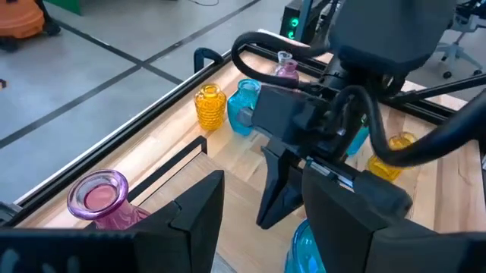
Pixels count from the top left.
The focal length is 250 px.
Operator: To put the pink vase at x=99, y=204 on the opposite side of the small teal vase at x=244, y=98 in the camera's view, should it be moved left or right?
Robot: Right.
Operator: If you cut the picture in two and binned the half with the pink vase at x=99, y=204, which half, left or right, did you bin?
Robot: Left.
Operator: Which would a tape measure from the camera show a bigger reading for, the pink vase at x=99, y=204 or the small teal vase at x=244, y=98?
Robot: The small teal vase.
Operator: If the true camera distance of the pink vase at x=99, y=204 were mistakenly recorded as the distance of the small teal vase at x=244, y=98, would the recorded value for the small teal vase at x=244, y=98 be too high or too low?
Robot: Too low.
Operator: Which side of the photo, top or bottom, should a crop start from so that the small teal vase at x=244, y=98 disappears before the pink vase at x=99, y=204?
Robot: Top.
